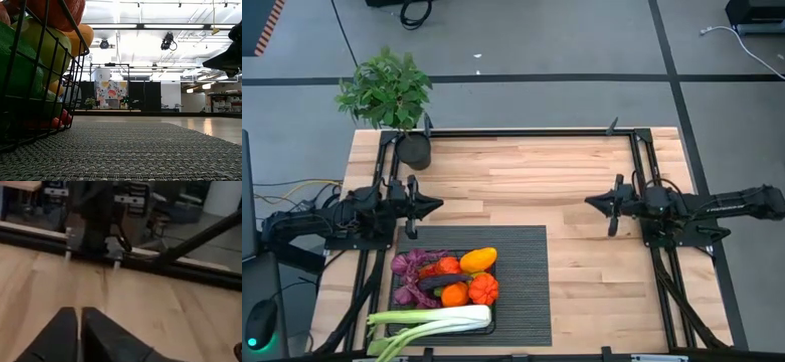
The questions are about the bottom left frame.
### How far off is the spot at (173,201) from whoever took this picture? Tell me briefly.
That's 412.0 centimeters.

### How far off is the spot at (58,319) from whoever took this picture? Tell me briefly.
That's 9.3 centimeters.

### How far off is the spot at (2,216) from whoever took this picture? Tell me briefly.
That's 236.2 centimeters.

